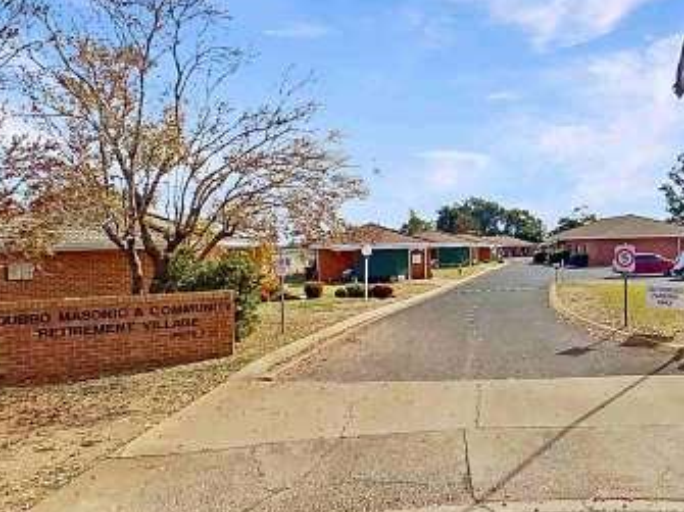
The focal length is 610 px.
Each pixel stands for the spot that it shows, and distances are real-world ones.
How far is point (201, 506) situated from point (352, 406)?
9.26 ft

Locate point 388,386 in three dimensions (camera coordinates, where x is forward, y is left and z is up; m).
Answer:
(8.49, -0.70, -1.82)

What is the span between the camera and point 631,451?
17.2 ft

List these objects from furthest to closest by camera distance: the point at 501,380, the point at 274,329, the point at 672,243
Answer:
1. the point at 672,243
2. the point at 274,329
3. the point at 501,380

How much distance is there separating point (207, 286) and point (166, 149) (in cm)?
298

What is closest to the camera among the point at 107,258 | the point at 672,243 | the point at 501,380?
the point at 501,380

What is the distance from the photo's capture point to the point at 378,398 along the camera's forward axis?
7.87 m

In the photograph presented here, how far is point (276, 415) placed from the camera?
744 cm

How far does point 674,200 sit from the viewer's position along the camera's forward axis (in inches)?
2606

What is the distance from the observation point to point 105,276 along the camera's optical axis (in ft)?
59.1

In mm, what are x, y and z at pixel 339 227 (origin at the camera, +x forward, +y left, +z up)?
(15479, -49, 721)

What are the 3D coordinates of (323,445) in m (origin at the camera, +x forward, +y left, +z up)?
(6.19, 0.14, -1.88)

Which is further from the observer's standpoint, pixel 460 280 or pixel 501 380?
pixel 460 280

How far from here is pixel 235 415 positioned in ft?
24.8

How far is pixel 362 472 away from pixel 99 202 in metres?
9.47

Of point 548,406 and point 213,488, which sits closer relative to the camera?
point 213,488

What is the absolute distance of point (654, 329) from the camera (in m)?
11.6

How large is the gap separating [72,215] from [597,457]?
35.8 feet

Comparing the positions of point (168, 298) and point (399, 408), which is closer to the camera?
point (399, 408)

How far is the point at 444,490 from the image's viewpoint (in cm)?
482

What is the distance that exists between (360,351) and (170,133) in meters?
6.11

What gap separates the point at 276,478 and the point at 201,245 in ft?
36.1

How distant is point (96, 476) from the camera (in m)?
5.90
